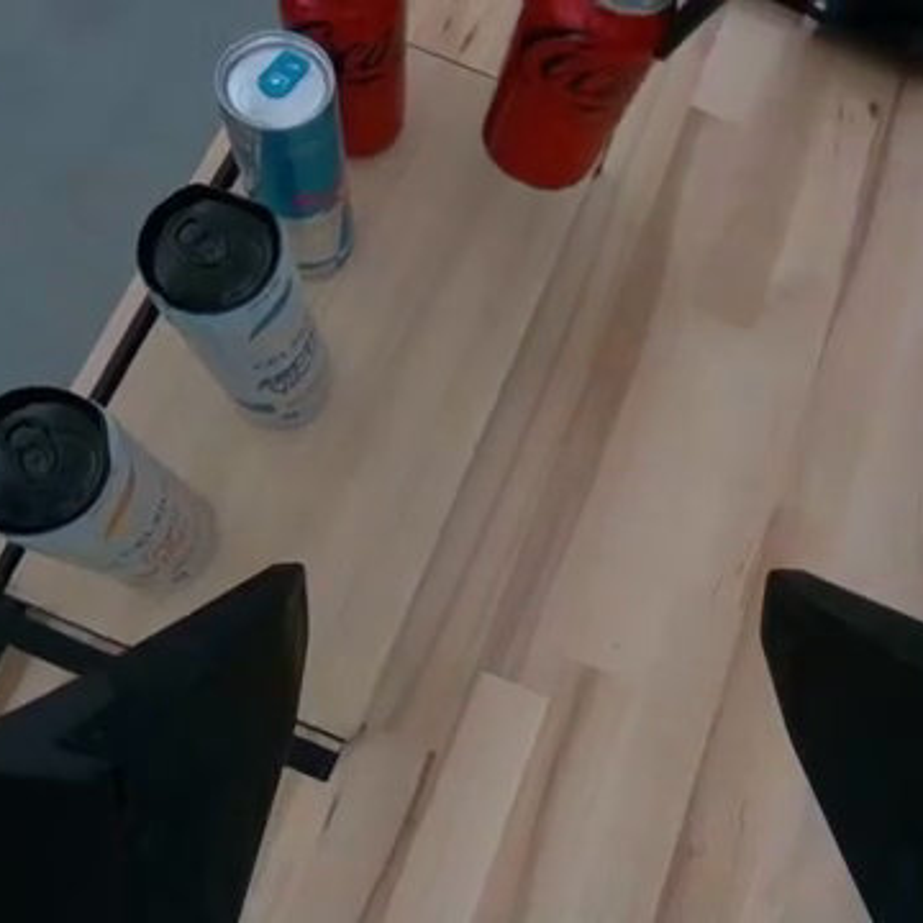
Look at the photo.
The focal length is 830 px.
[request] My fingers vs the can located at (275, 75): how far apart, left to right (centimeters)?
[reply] left: 10.3
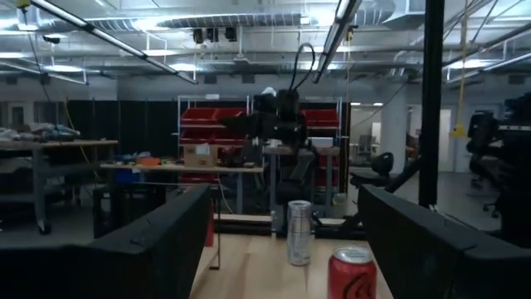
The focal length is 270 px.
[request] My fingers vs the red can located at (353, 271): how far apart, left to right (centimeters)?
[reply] right: 10.1
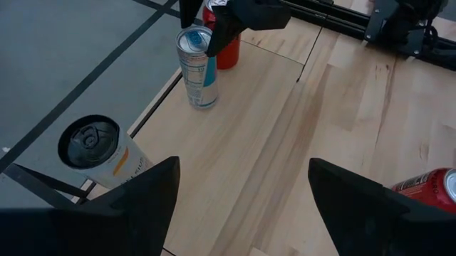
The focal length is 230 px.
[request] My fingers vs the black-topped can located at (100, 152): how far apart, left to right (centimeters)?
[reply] left: 12.4
